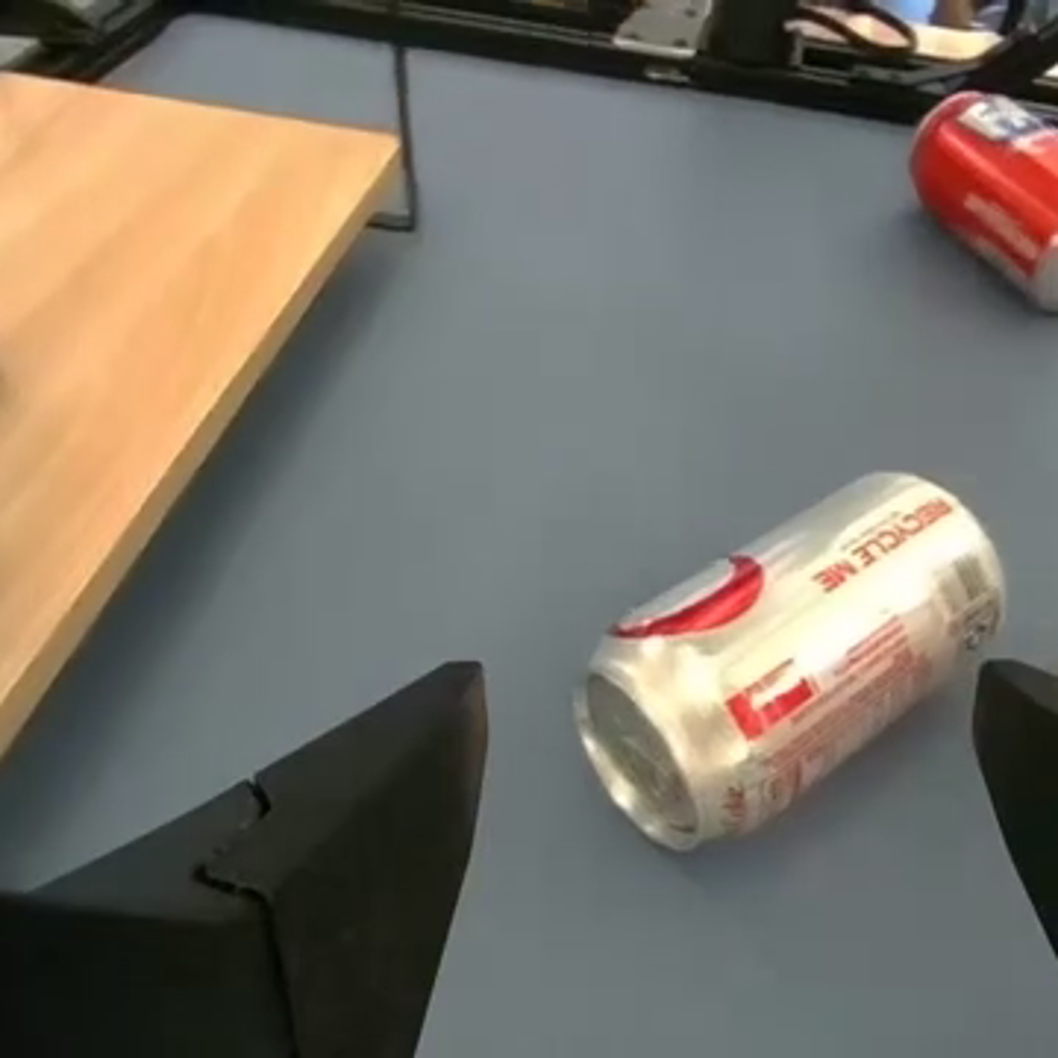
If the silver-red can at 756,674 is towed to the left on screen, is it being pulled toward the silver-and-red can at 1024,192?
No
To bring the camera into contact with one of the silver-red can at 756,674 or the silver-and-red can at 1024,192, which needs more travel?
The silver-and-red can
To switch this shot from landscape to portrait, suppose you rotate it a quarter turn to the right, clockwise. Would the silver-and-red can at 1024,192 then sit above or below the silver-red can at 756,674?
Below
